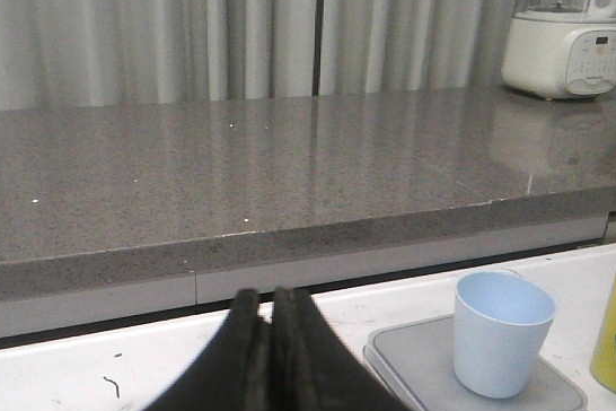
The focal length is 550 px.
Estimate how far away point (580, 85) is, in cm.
118.6
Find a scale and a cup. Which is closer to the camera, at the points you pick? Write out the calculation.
Scale: at (422, 365), depth ~ 49.4 cm
Cup: at (501, 330), depth ~ 41.7 cm
Depths: 41.7 < 49.4
Answer: cup
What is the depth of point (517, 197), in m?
0.71
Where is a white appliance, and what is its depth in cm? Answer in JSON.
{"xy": [566, 26], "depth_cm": 115.6}
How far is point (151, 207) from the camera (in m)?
0.66
